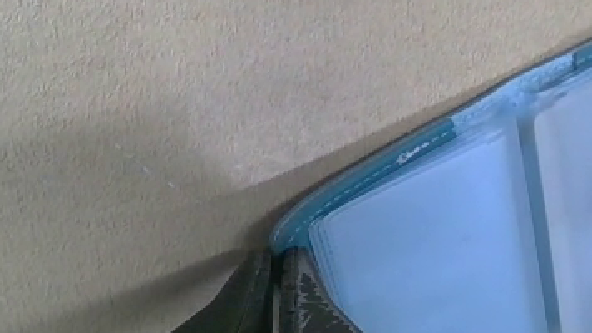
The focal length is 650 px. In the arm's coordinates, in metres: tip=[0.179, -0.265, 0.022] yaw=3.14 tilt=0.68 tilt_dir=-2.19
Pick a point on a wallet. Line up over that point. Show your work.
Wallet: pixel (473, 248)
Spot straight below the gripper: (262, 245)
Gap right in the picture ≈ 0.059 m
Gap up in the picture ≈ -0.009 m
Picture right, in the arm's axes = (cos(yaw), sin(yaw)) = (cos(3.14), sin(3.14)) = (-1.000, 0.002)
Picture up, in the arm's axes = (-sin(yaw), cos(yaw)) = (-0.002, -1.000)
Move = gap right × picture right + gap up × picture up = 0.059 × (-1.000, 0.002) + (-0.009) × (-0.002, -1.000) = (-0.059, 0.009) m
Goal = tip + move = (0.179, -0.265) + (-0.059, 0.009) = (0.120, -0.256) m
Length of the move = √((-0.059)² + 0.009²) = 0.060 m
Already lined up (within 0.02 m)? 0.060 ≥ 0.02, so no
